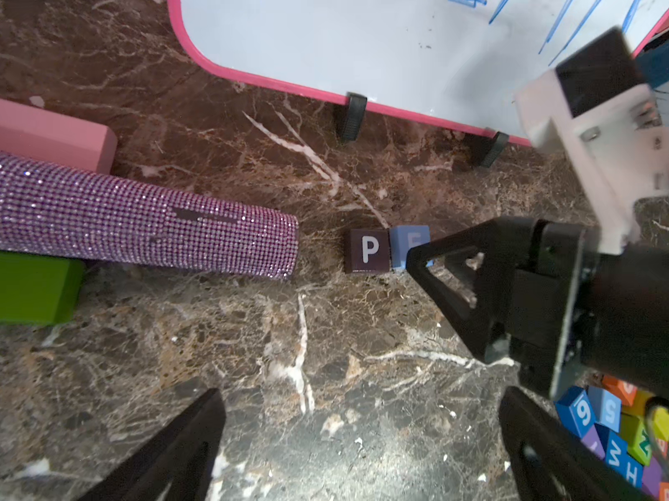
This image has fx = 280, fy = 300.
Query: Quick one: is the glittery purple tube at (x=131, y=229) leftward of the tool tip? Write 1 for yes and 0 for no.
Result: 1
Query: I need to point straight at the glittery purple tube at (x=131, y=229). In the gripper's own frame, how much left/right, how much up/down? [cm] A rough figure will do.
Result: left by 10 cm, up by 4 cm
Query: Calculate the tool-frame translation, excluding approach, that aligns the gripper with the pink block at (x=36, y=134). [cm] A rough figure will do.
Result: left by 16 cm, up by 7 cm
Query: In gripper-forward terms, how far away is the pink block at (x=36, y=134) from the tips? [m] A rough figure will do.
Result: approximately 0.08 m
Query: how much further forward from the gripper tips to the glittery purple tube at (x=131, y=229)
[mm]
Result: approximately 55 mm
